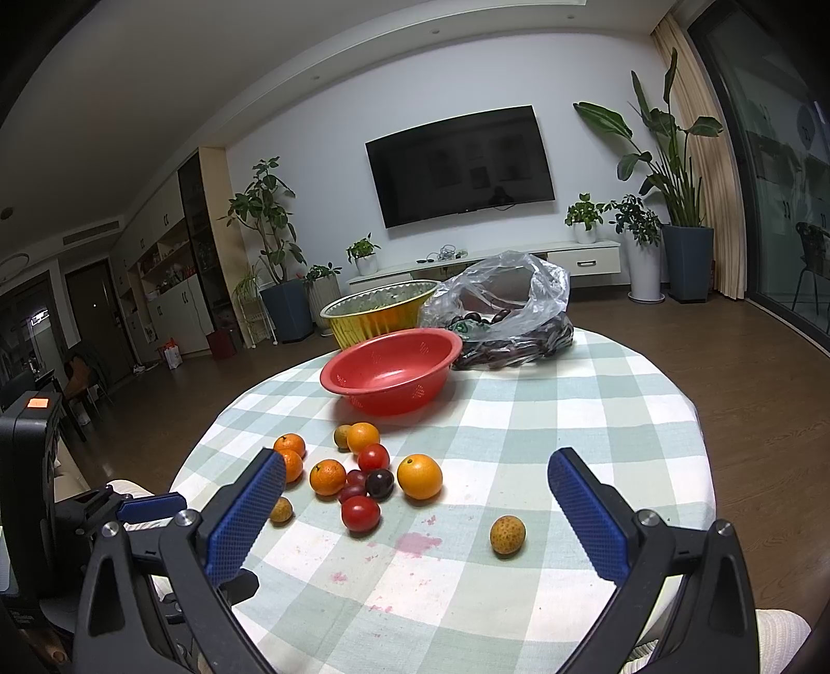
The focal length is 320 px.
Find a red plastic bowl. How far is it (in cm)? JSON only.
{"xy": [393, 373], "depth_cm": 50.7}
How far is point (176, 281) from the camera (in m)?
3.198
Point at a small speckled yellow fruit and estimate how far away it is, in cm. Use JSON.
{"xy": [508, 532], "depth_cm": 18.5}
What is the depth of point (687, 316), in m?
1.483
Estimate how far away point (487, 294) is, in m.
0.544
